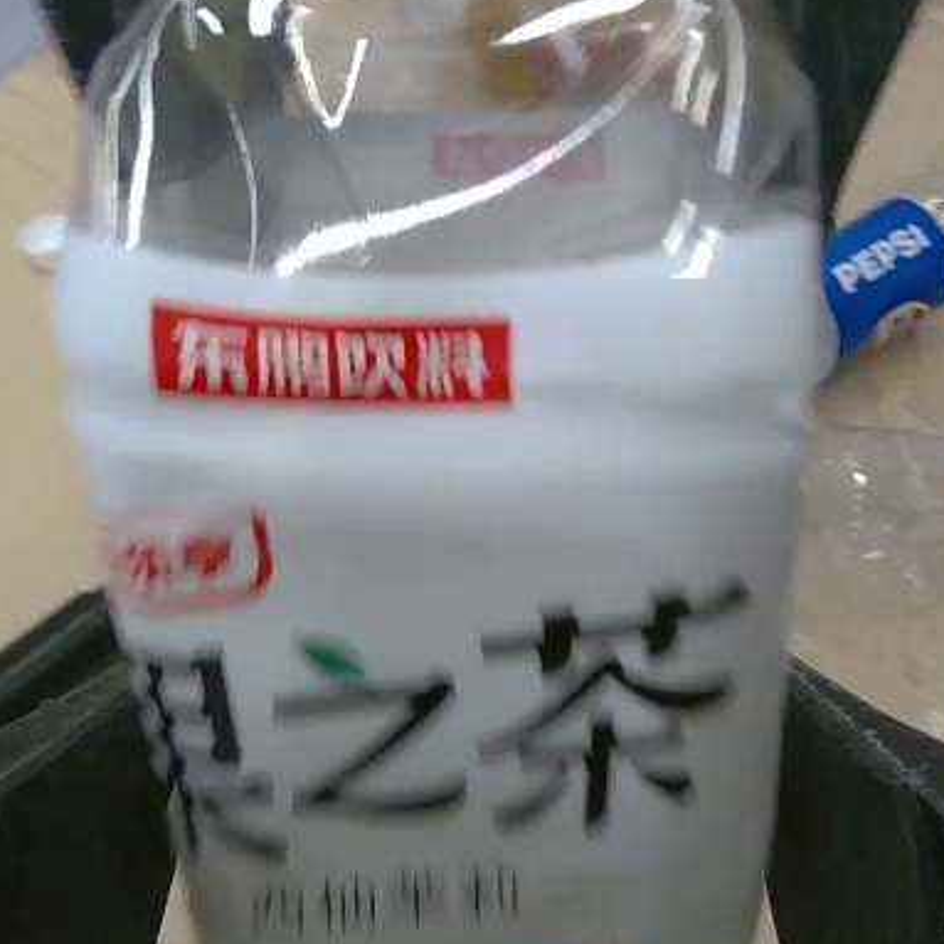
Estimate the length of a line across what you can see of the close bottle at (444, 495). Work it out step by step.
Actual size ≈ 5.9 cm
Endpoints: (94, 495), (802, 495)
Apparent size = 802 - 94 = 708 px
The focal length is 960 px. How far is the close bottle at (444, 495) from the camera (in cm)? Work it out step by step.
Depth = focal length · actual size / apparent size = 960 · 5.9 / 708 = 8.0 cm
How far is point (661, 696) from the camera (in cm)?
8.5
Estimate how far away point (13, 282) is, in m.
0.531
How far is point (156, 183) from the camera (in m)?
0.074
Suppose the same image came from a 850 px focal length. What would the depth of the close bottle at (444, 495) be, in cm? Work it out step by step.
Depth = focal length · actual size / apparent size = 850 · 5.9 / 708 = 7.1 cm
